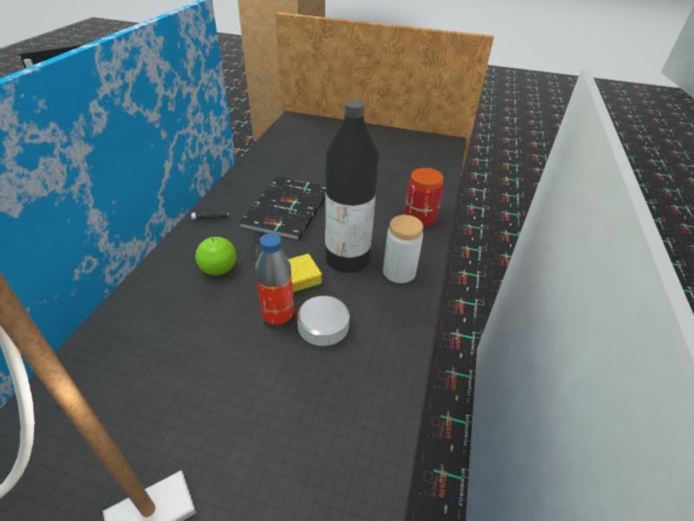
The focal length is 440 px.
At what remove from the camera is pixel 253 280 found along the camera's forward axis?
0.82m

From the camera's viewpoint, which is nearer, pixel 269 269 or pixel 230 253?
pixel 269 269

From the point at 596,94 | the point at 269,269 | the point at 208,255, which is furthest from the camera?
the point at 596,94

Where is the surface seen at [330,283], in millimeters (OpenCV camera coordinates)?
(-30, 43, 821)

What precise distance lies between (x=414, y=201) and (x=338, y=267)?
22.4cm

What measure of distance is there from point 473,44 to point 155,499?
1.17 meters

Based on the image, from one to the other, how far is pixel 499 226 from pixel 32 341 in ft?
8.27

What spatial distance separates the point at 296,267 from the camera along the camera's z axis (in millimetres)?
804

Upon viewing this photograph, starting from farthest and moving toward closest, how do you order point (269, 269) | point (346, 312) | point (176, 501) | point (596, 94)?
point (596, 94)
point (346, 312)
point (269, 269)
point (176, 501)

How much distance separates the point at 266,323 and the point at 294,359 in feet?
0.27

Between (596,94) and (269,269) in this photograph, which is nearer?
(269,269)

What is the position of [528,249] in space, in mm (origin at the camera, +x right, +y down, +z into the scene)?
(533, -32, 1293)

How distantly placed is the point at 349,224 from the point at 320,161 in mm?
445

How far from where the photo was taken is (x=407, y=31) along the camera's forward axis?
45.54 inches

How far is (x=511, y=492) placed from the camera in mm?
964

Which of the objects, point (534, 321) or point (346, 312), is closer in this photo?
point (346, 312)

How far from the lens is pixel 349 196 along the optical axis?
729mm

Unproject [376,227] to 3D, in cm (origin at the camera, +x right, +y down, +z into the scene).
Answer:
(6.5, -7.0, 95.3)

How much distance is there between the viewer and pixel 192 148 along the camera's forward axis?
1.31m

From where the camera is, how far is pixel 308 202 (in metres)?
0.99

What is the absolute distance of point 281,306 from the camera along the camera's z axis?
700 millimetres

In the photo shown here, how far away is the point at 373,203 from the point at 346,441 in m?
0.39

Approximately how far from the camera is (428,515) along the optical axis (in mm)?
1391
